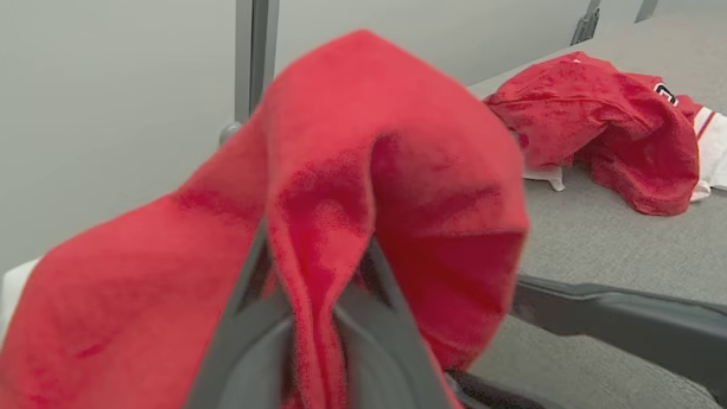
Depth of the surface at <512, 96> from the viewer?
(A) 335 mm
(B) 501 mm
B
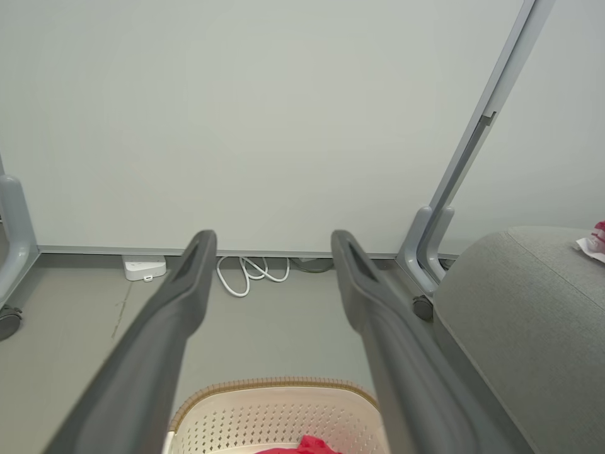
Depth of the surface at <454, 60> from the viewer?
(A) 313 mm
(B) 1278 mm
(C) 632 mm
C
